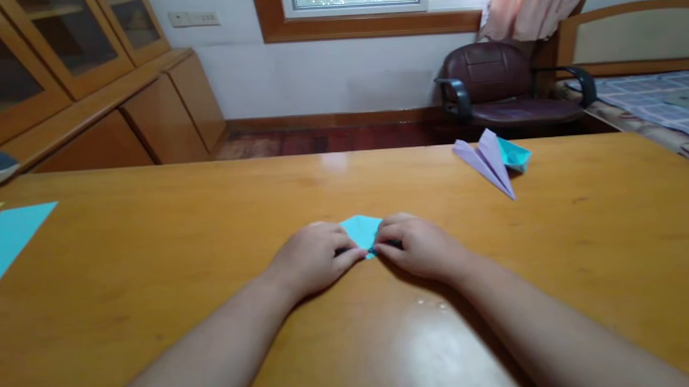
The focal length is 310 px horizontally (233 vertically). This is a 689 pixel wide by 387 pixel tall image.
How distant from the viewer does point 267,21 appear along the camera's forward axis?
1.349m

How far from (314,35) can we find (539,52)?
48.26 inches

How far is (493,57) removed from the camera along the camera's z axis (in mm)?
1511

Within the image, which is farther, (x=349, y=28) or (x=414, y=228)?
(x=349, y=28)

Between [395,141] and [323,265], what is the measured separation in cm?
161.8

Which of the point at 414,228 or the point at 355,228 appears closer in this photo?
the point at 414,228

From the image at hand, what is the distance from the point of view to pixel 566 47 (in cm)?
146.4

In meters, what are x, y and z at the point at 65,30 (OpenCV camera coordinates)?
(-1.352, -1.022, 1.277)

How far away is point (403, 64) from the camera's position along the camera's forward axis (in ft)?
5.121

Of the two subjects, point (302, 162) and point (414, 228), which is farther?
point (302, 162)

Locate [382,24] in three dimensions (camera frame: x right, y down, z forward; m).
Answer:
(0.198, -1.145, 1.391)

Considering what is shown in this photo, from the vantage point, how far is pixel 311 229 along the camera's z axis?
42.5 cm

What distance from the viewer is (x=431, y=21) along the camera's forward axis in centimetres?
142.6

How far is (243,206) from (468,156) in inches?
16.93

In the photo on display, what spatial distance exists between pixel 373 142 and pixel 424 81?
1.878 feet

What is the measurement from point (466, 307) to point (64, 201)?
67.7cm

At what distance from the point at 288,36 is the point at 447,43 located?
2.845 feet

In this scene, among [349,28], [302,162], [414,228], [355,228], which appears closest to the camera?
[414,228]

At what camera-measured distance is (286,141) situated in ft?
6.324

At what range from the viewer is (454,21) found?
4.721 feet

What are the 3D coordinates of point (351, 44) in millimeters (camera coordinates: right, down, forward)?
(39, -1053, 1490)

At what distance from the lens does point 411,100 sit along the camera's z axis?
72.31 inches

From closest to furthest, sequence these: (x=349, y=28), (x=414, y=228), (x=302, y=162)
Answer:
(x=414, y=228)
(x=302, y=162)
(x=349, y=28)
